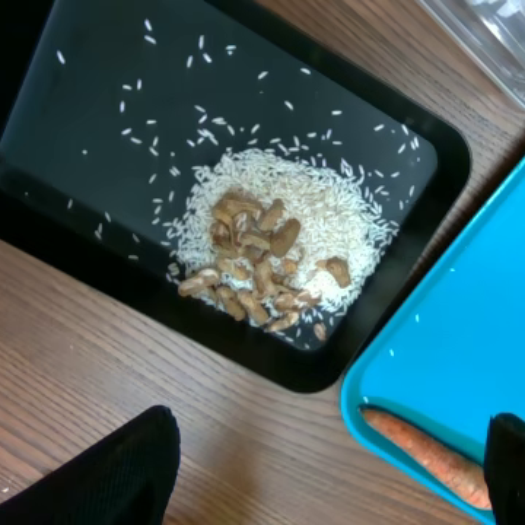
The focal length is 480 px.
Q: If the two vertical halves of the frame changed places, would the part of the black tray at [35, 166] be found to the right of the centre line?
A: yes
Q: Would a leftward sideways sweep of the gripper, in the camera's view, be the direction that could clip the carrot at [457, 473]?
A: no
